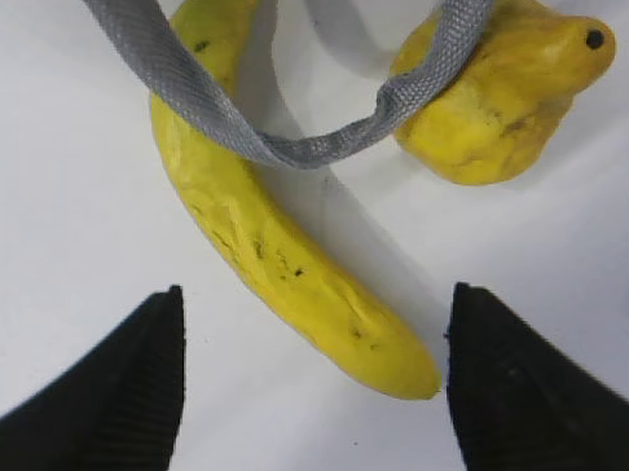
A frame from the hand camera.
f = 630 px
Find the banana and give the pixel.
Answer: (273,233)
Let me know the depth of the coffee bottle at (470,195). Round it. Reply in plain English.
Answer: I can't find the coffee bottle in this picture.
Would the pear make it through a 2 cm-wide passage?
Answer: no
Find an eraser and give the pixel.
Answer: I don't see any eraser in this image.
